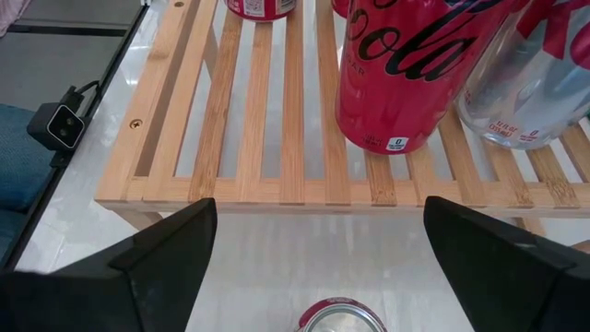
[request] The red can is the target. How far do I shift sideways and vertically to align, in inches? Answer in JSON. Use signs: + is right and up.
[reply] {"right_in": 0.7, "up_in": -3.9}
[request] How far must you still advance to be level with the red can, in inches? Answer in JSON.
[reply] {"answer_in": 1.8}
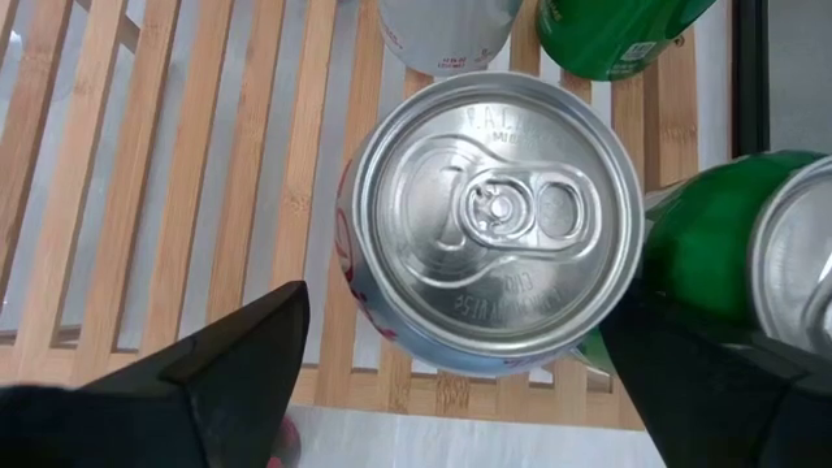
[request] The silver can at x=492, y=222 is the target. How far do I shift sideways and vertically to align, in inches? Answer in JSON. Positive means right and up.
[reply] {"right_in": 0.2, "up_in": 1.1}
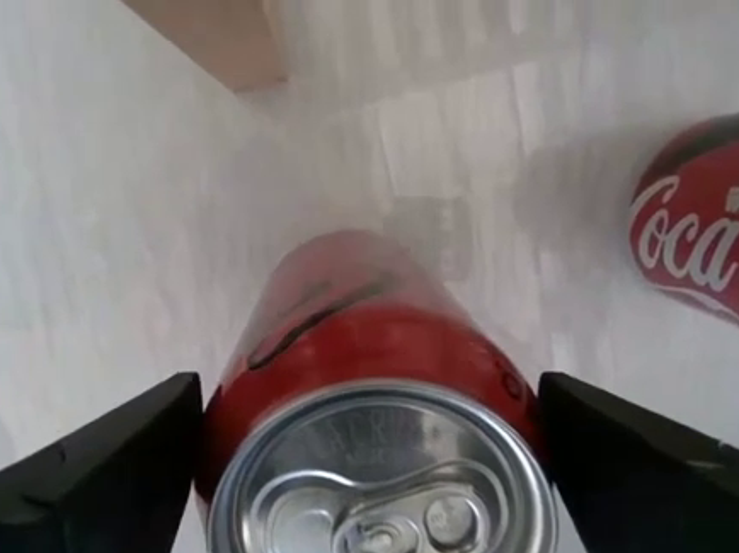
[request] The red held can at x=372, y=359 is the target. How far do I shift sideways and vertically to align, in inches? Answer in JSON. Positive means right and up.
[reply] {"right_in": -0.1, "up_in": 0.7}
